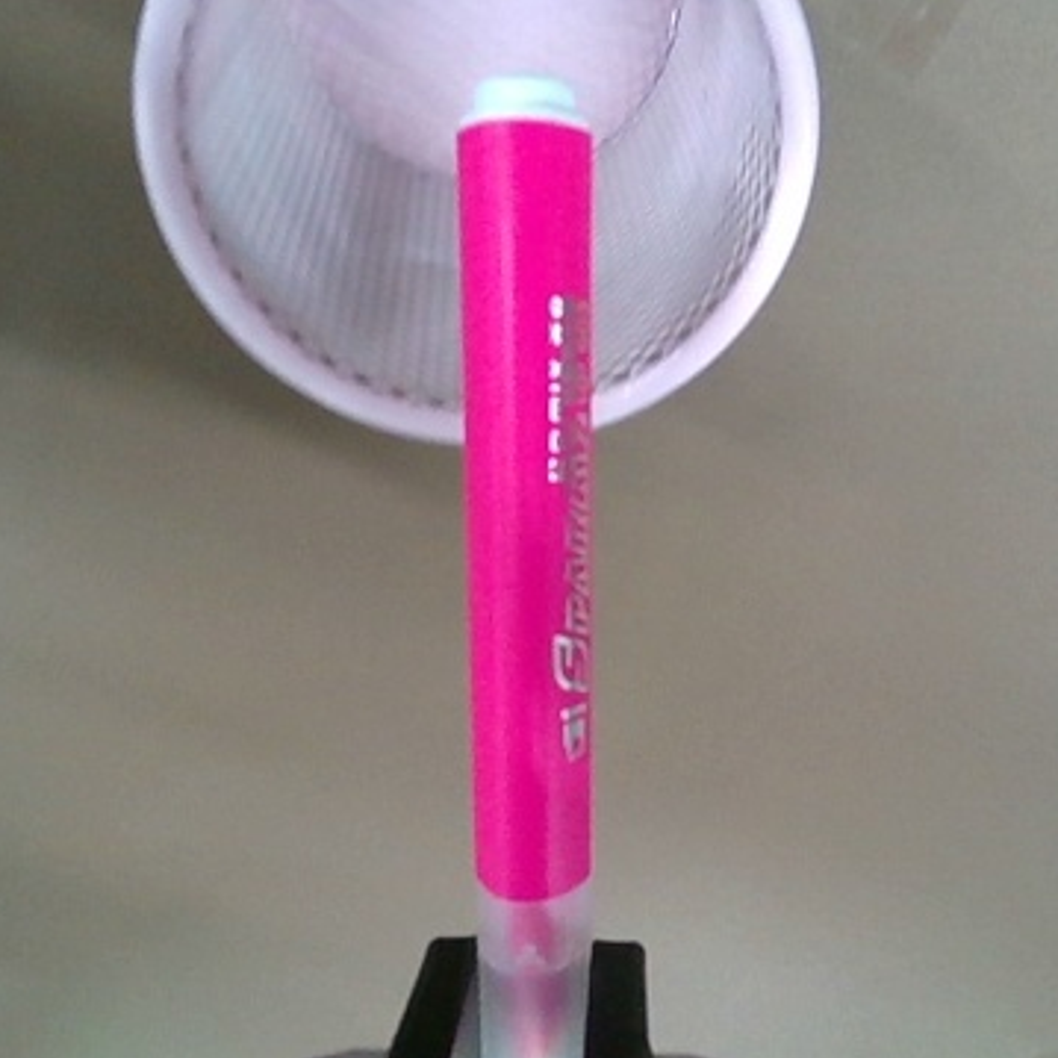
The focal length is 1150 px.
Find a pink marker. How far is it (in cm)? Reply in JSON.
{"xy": [526, 151], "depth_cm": 11.6}
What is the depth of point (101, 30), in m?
0.226
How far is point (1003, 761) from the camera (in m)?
0.414
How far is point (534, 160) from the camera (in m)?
0.116
